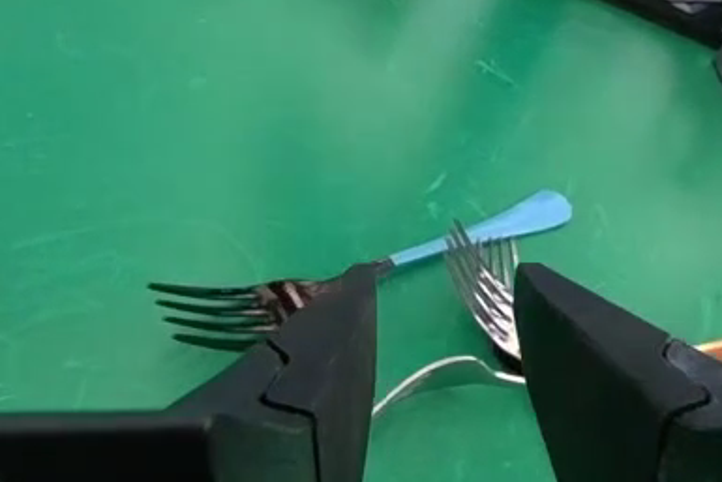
Is the blue-handled fork within 0.043 m of the gripper's line of approach?
=> no
teleop check: sideways distance from claw to the blue handle? Reply in plain English.
=> The side offset from the fingertips to the blue handle works out to 0.062 m right.
How much reach is still needed along the approach axis to get level with the blue handle? Reply in plain English.
=> For the fingertips to be even with the blue handle, the arm must advance 0.174 m.
